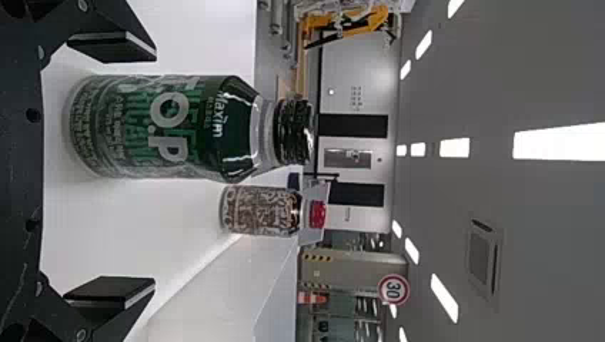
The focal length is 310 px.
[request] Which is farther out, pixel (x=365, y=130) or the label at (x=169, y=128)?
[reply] Pixel (x=365, y=130)
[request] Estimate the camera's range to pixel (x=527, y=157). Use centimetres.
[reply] 271.5 centimetres
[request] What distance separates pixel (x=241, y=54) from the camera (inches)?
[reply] 17.9 inches
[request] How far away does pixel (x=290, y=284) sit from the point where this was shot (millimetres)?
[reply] 521 millimetres
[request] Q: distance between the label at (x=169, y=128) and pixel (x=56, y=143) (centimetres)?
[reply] 6.4 centimetres
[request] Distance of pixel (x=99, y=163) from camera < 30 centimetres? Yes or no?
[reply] Yes
